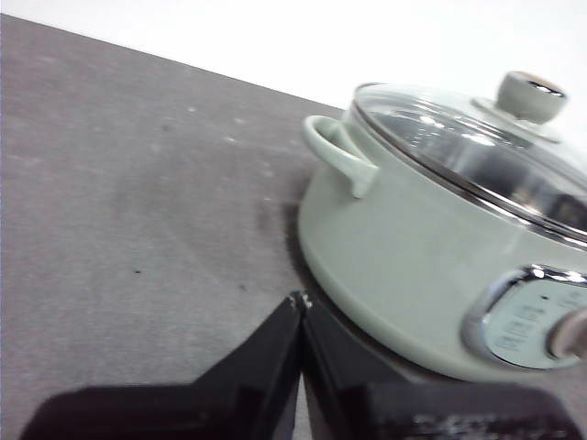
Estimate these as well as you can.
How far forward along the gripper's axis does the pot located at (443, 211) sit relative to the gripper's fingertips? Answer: 10.9 centimeters
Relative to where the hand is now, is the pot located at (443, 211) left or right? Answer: Right
